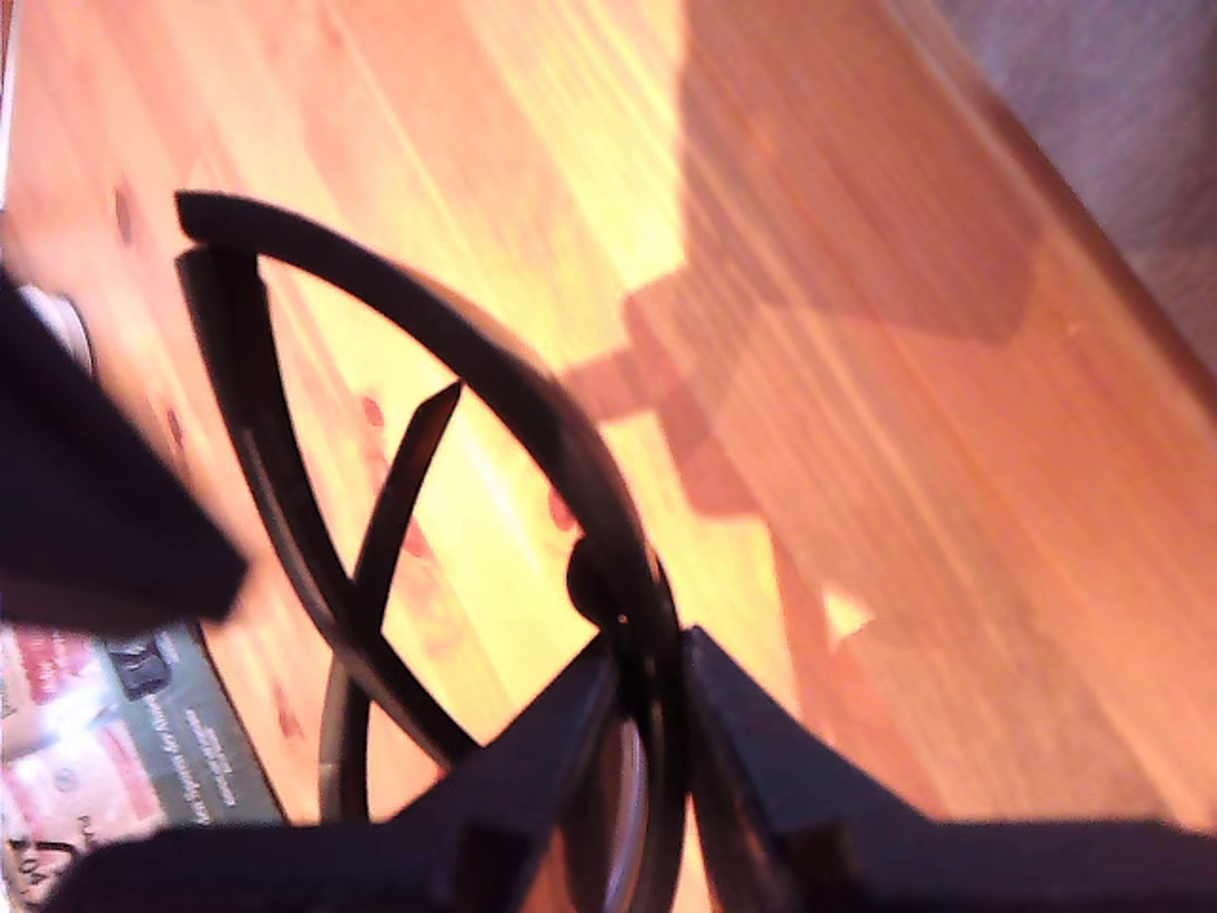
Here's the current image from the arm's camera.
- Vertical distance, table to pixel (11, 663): 3.6 inches.
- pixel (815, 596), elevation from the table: 0.0 inches.
